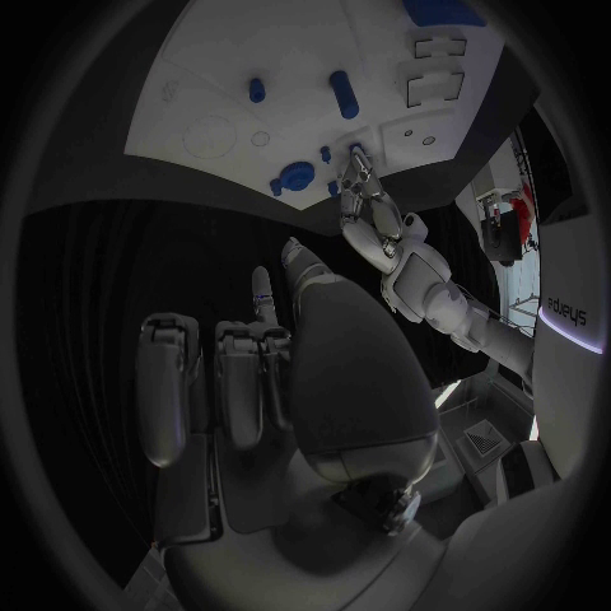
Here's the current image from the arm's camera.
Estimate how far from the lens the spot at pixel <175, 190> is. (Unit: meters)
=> about 0.202 m
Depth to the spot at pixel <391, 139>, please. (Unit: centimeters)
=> about 19.1 cm
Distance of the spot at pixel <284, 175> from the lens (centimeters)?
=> about 24.8 cm
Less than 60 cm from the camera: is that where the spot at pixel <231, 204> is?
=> yes
